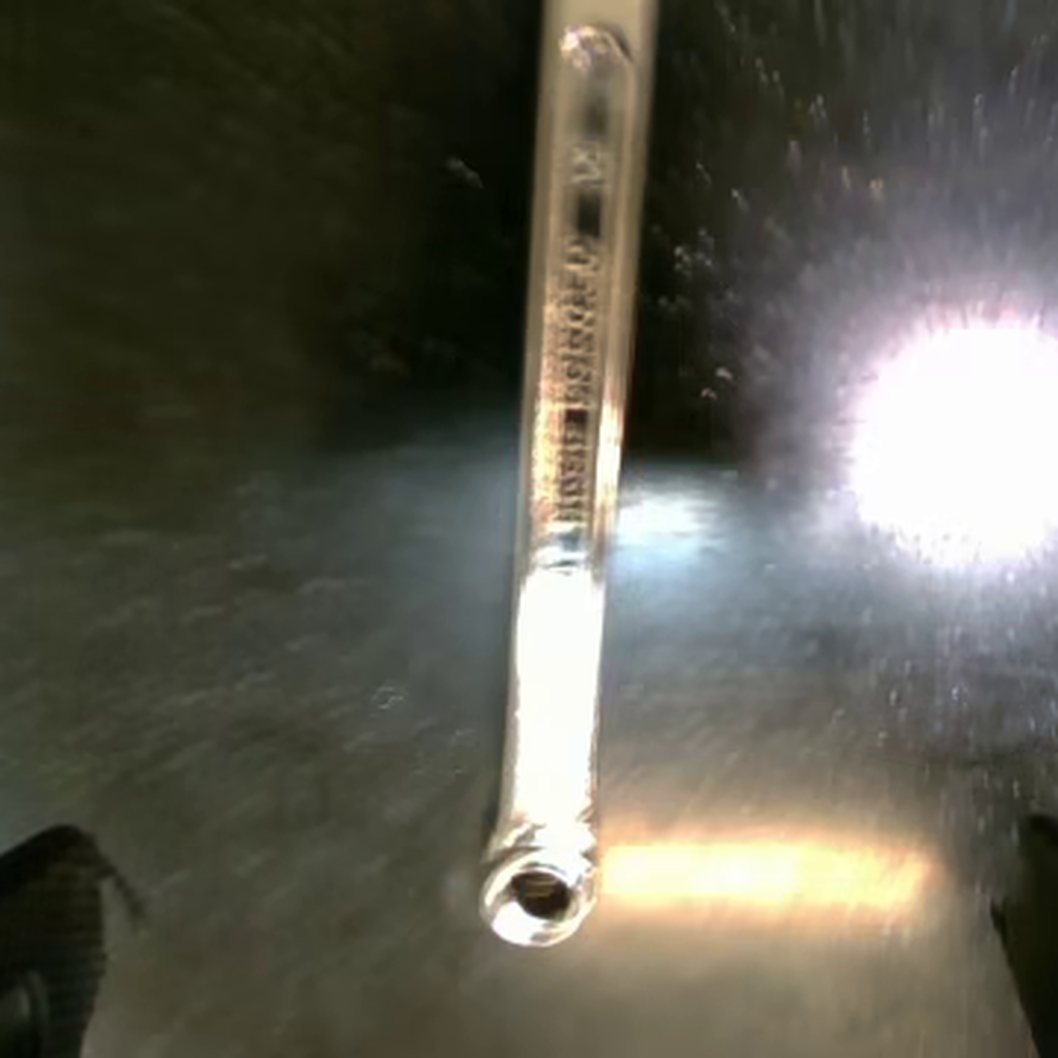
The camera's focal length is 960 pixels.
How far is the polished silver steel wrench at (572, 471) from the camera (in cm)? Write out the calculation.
True span: about 1.3 cm
Opposite edges: (524, 468), (615, 474)
Apparent span = sqrt((615 - 524)^2 + (474 - 468)^2) = 91 px
Distance from the camera = focal length * true span / apparent span = 960 * 1.3 / 91 = 13.7 cm
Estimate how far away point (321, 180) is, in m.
0.12
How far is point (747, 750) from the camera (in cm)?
15.7
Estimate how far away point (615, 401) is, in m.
0.13
